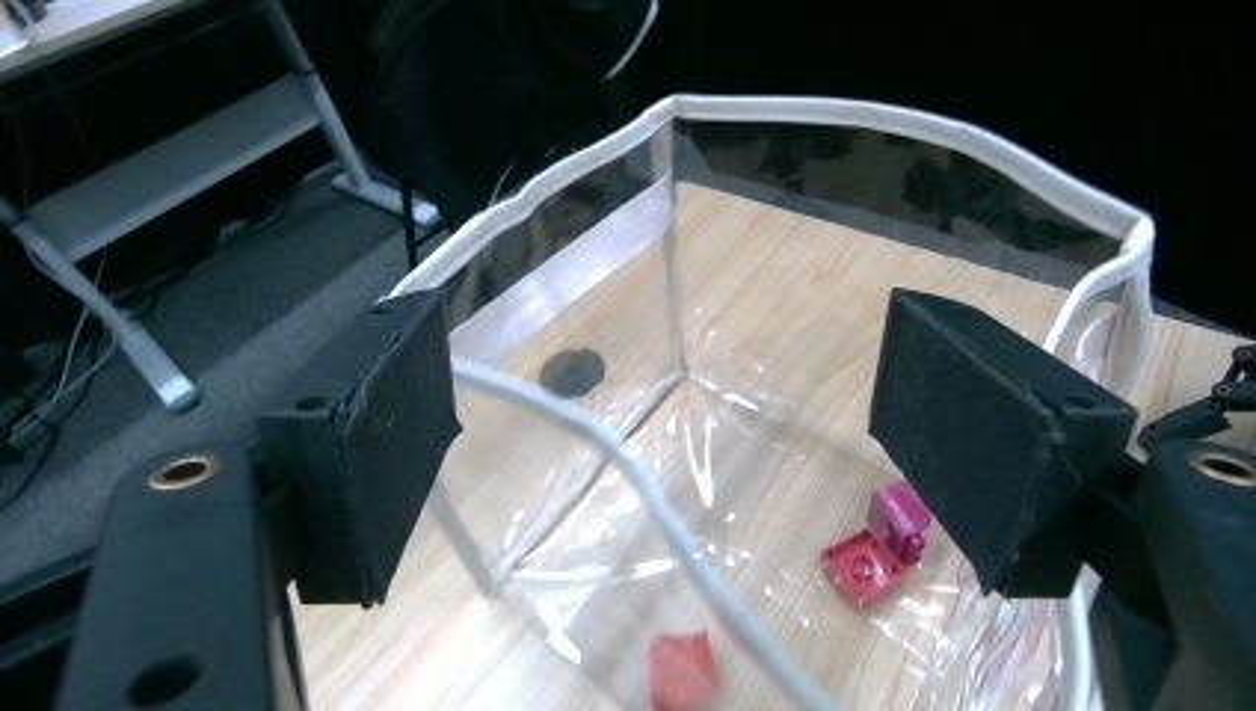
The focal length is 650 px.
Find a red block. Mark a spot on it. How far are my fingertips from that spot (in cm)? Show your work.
Where the fingertips would meet: pixel (656, 328), depth: about 10.8 cm
Red block: pixel (682, 665), depth: about 31.2 cm
Ahead = object depth - fingertip depth = 31.2 - 10.8 = 20.4 cm
Right of the fingertips: about 2.2 cm
Down from the fingertips: about 15.5 cm
Distance = sqrt(ahead^2 + right^2 + down^2) = sqrt(20.4^2 + 2.2^2 + 15.5^2) = 25.7 cm
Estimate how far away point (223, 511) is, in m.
0.062
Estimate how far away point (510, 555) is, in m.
0.380
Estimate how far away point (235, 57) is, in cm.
173.2
